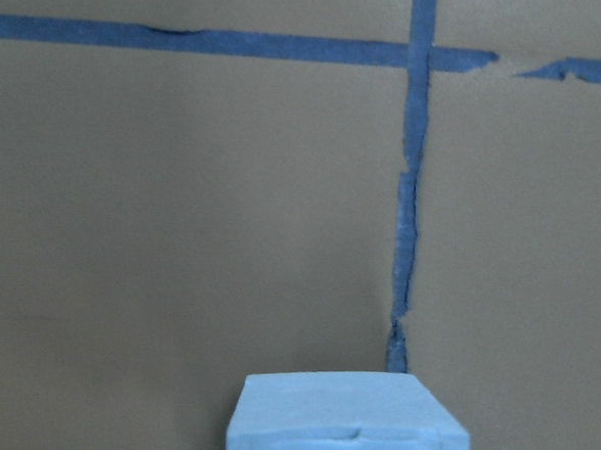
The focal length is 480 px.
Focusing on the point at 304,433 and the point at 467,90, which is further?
the point at 467,90

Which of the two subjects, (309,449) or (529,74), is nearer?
(309,449)

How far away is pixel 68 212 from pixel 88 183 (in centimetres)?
1.4

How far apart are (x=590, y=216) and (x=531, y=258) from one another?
3.0 cm

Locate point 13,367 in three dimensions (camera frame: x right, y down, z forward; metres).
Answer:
(-0.112, 0.056, 0.185)

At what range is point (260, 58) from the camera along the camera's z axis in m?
0.19

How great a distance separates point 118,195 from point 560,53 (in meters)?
0.19

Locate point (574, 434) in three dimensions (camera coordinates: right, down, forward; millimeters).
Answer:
(110, 84, 188)

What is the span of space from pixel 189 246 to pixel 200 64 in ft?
0.24

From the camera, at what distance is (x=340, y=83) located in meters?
0.19

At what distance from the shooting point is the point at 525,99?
0.636 feet

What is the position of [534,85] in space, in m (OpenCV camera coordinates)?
(0.095, -0.057, 0.194)

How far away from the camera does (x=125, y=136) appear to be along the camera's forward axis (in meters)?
0.19

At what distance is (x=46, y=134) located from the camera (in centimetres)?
18.9

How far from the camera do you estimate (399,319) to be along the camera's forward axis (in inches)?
7.44

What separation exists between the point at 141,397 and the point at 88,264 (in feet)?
0.18

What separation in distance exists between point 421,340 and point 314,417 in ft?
0.23

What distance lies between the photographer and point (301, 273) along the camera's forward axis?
189mm

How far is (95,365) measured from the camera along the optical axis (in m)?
0.19

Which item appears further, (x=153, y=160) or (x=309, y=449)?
(x=153, y=160)

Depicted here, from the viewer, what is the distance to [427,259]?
0.19 meters
